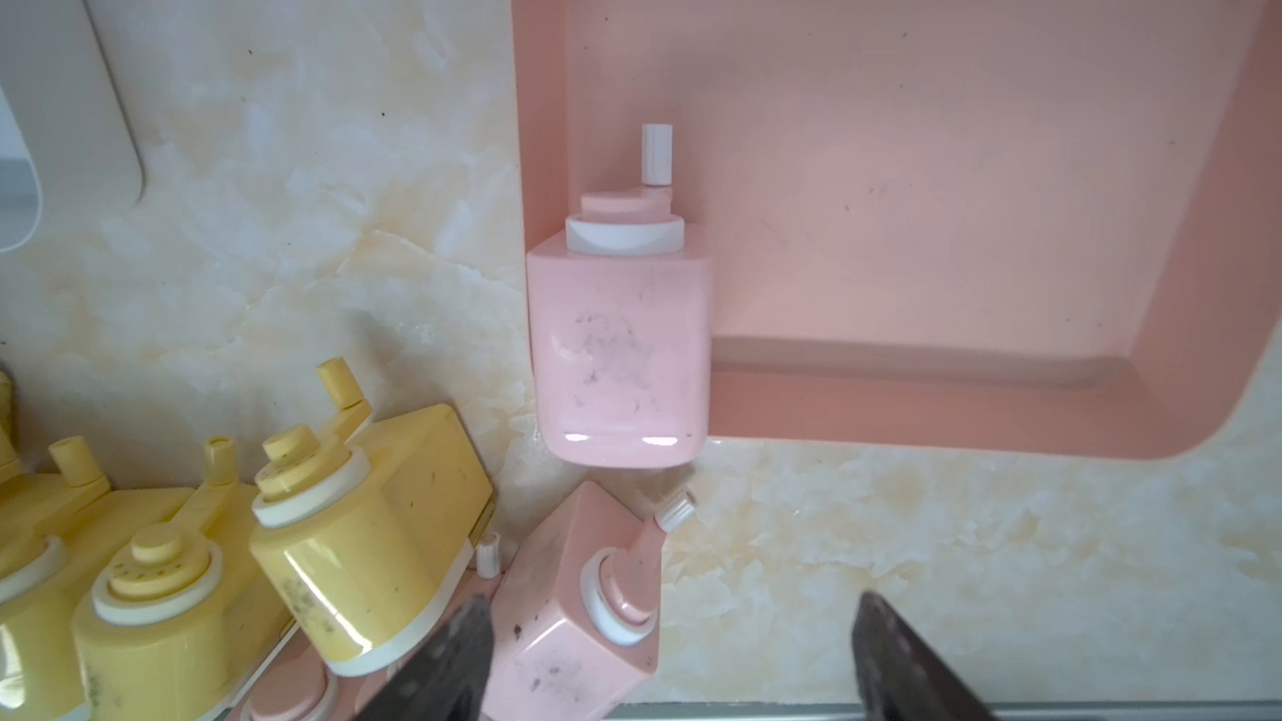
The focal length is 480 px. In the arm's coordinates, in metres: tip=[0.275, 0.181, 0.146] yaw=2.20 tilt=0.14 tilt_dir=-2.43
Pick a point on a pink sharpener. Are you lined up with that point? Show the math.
Pink sharpener: at (619, 343)
Going straight down, the gripper lands at: (679, 465)
Error right in the picture ≈ -0.017 m
Error up in the picture ≈ 0.037 m
Picture right, in the arm's axes = (cos(yaw), sin(yaw)) = (cos(2.20), sin(2.20)) = (-0.589, 0.808)
Picture up, in the arm's axes = (-sin(yaw), cos(yaw)) = (-0.808, -0.589)
Move = error right * picture right + error up * picture up = -0.017 * (-0.589, 0.808) + 0.037 * (-0.808, -0.589) = (-0.020, -0.036) m
Goal = tip + move = (0.275, 0.181) + (-0.020, -0.036) = (0.255, 0.145) m
Length of the move = sqrt((-0.020)^2 + (-0.036)^2) = 0.041 m
Lined up (within 0.02 m)? 0.041 >= 0.02, so no
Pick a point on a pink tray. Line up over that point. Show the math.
Pink tray: at (934, 403)
Going straight down, the gripper lands at: (679, 465)
Error right in the picture ≈ 0.112 m
Error up in the picture ≈ -0.008 m, ignoring height (the point only appears above the landing spot because of the viewpoint)
Picture right, in the arm's axes = (cos(yaw), sin(yaw)) = (cos(2.20), sin(2.20)) = (-0.589, 0.808)
Picture up, in the arm's axes = (-sin(yaw), cos(yaw)) = (-0.808, -0.589)
Move = error right * picture right + error up * picture up = 0.112 * (-0.589, 0.808) + (-0.008) * (-0.808, -0.589) = (-0.060, 0.095) m
Goal = tip + move = (0.275, 0.181) + (-0.060, 0.095) = (0.215, 0.276) m
Length of the move = sqrt((-0.060)^2 + 0.095^2) = 0.112 m
Lined up before the move (within 0.02 m)? 0.112 >= 0.02, so no
